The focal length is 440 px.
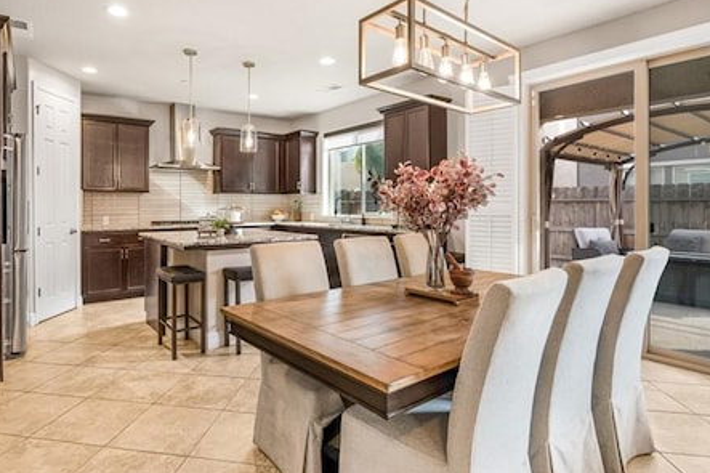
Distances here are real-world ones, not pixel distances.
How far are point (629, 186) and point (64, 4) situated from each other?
469 cm

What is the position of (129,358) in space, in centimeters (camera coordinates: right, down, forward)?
(-182, 97, 334)

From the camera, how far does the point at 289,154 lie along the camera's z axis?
273 inches

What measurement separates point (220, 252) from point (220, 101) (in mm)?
3175

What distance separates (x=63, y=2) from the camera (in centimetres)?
290

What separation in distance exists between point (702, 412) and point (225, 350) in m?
3.22

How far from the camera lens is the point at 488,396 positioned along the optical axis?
1.31 meters

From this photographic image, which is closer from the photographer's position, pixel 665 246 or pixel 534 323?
pixel 534 323

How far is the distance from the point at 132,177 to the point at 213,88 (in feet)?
5.30

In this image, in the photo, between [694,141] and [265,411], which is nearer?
[265,411]

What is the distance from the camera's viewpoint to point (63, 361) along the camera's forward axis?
3209 mm

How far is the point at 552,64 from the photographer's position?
4028mm

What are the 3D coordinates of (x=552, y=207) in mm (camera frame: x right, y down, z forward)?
(1820, -285, 4374)

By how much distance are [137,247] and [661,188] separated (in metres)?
5.47

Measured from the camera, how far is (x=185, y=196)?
251 inches

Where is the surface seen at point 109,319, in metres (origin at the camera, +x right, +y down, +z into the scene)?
(-2.62, 0.88, 4.40)

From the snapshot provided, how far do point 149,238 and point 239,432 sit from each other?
261 centimetres

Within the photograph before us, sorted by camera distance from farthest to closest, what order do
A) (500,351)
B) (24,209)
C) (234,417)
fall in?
(24,209), (234,417), (500,351)

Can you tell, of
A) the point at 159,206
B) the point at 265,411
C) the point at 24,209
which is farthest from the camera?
the point at 159,206

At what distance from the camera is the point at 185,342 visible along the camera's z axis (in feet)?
12.6

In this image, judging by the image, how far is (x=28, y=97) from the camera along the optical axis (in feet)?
12.9

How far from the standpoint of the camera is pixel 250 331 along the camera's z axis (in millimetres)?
1782

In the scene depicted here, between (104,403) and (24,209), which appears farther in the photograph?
(24,209)
